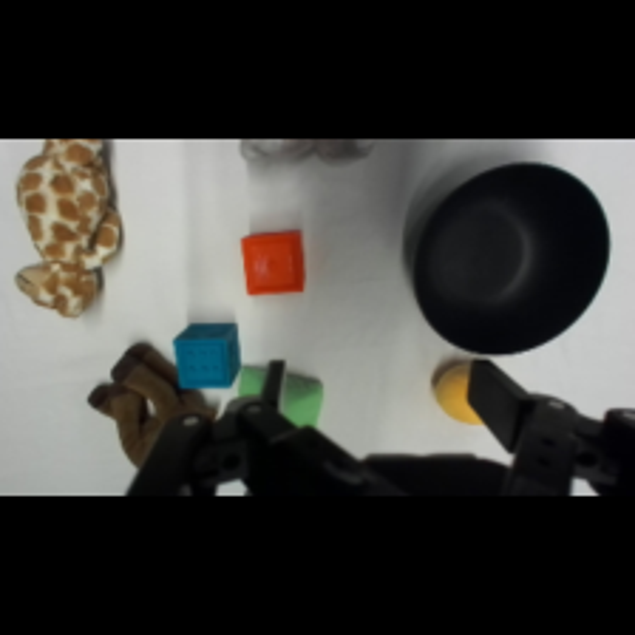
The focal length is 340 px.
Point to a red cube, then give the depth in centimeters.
273,262, 33 centimeters
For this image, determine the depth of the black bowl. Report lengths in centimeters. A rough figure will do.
Roughly 37 centimeters from the viewpoint.
